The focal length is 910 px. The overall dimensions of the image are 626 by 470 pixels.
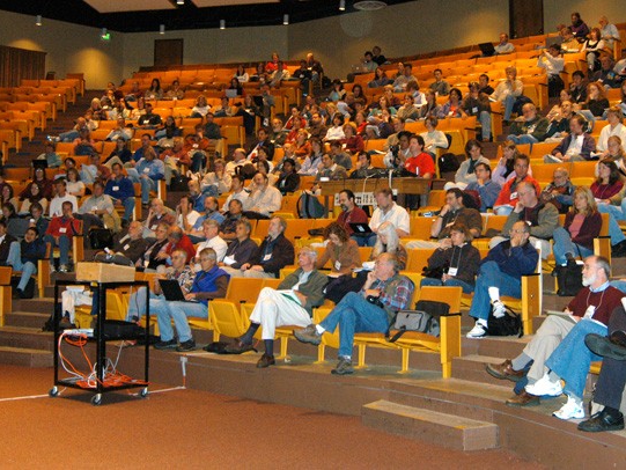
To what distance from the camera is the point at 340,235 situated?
765 centimetres

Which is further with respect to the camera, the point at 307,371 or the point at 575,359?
the point at 307,371

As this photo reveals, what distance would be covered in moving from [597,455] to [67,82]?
16690 millimetres

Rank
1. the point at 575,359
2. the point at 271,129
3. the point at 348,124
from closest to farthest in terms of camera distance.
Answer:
1. the point at 575,359
2. the point at 348,124
3. the point at 271,129

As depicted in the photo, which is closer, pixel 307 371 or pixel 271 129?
pixel 307 371

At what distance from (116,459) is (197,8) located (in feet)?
59.2

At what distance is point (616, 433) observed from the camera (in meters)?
4.49

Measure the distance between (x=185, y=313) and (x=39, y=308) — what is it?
2.70 meters

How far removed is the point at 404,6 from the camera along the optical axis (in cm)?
2025

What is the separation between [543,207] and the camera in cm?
730

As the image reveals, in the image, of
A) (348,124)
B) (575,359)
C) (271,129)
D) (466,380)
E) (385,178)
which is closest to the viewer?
(575,359)

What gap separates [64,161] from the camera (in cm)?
1362

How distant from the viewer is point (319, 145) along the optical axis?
11.5 metres

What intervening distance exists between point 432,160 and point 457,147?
1.47 meters

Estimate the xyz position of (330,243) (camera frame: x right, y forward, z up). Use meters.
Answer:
(0.15, 7.72, -0.07)

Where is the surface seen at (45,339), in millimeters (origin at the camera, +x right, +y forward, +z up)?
(-2579, 8753, -1010)

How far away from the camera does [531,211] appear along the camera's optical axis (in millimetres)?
7555

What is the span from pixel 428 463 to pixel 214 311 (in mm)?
3123

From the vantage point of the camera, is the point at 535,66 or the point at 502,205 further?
the point at 535,66

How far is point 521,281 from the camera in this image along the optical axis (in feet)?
21.5

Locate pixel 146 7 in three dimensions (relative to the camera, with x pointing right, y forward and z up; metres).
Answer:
(-3.85, 21.00, 5.25)

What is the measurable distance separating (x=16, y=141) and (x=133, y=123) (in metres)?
2.09

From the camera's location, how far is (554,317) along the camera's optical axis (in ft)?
17.0
